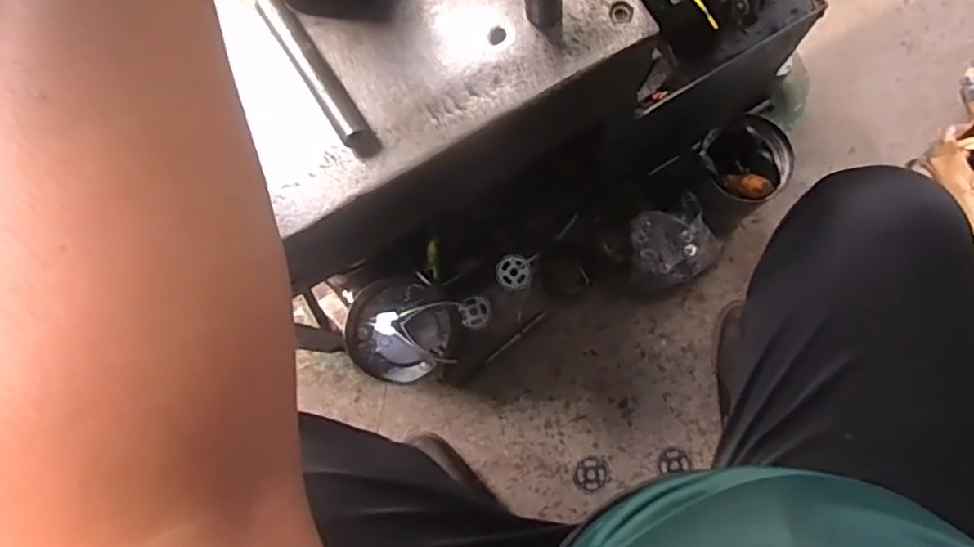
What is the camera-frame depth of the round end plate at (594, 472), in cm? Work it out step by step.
Edges: (572, 475), (611, 475)
Actual size parallel to the image plane ≈ 5.4 cm
Size in pixels = 611 - 572 = 39 px
Focal length ≈ 590 px
Distance = focal length * actual size / size in pixels = 590 * 5.4 / 39 = 81.7 cm
